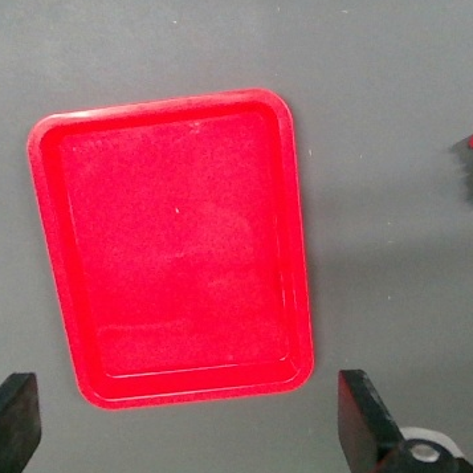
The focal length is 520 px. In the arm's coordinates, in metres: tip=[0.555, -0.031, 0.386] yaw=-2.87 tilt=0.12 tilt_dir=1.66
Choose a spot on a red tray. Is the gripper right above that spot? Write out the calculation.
Red tray: at (170, 204)
Spot straight below the gripper: (220, 194)
Gap right in the picture ≈ -0.054 m
Gap up in the picture ≈ -0.010 m
Picture right, in the arm's axes = (cos(yaw), sin(yaw)) = (cos(-2.87), sin(-2.87)) = (-0.963, -0.268)
Picture up, in the arm's axes = (-sin(yaw), cos(yaw)) = (0.268, -0.963)
Move = gap right × picture right + gap up × picture up = -0.054 × (-0.963, -0.268) + (-0.010) × (0.268, -0.963) = (0.049, 0.024) m
New position = tip + move = (0.555, -0.031) + (0.049, 0.024) = (0.604, -0.007) m
Distance to move = √(0.049² + 0.024²) = 0.055 m
Lined up (within 0.02 m)? 0.055 ≥ 0.02, so no
